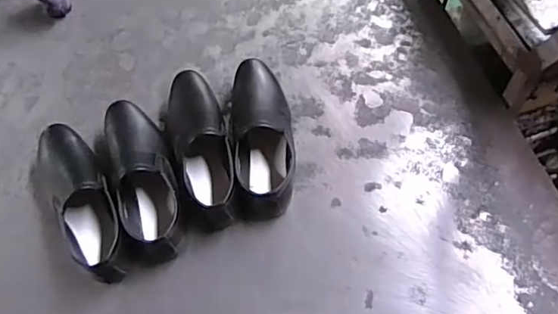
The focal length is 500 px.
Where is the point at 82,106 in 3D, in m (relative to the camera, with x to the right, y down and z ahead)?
(-0.361, -0.093, 0.914)

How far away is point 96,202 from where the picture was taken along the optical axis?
80.3 centimetres

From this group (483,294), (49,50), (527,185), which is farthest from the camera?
(49,50)

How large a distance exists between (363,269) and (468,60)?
47.1 cm

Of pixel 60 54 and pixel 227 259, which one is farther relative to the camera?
pixel 60 54

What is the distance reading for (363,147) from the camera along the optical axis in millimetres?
846

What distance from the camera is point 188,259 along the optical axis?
2.496 ft

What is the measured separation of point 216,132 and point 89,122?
0.26 meters

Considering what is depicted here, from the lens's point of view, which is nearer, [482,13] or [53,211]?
[53,211]

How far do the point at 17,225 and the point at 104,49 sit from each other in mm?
372

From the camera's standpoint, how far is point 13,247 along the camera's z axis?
0.79 m

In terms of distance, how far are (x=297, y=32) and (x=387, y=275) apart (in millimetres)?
498

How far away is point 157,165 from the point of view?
778 millimetres

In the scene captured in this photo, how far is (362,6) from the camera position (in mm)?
1007

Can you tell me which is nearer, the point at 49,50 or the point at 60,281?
the point at 60,281

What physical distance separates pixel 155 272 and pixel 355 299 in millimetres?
302

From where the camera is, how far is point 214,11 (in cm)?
102.0

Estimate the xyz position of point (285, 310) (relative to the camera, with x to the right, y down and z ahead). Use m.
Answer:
(0.010, 0.223, 0.722)

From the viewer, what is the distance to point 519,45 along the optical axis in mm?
802

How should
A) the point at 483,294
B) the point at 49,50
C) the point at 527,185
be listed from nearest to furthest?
the point at 483,294 → the point at 527,185 → the point at 49,50

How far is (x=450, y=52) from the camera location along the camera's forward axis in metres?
0.95

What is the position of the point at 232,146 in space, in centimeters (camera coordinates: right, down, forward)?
(-7.5, -1.7, 79.7)

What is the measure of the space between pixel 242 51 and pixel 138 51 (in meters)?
0.20
